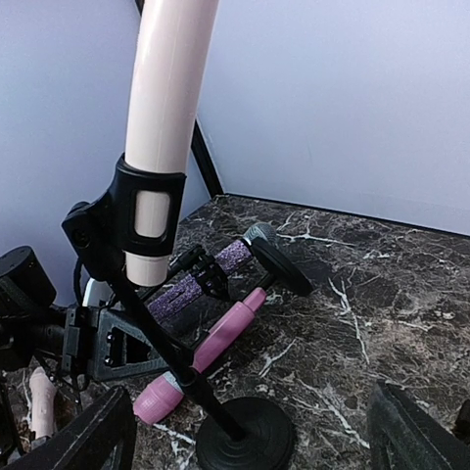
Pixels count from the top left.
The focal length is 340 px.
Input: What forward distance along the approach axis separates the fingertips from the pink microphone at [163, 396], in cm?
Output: 18.5 cm
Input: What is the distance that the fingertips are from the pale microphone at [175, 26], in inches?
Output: 5.5 in
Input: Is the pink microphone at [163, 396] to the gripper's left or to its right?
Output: Left
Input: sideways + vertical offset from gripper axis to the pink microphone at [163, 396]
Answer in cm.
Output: Left 10.7 cm; down 24.6 cm
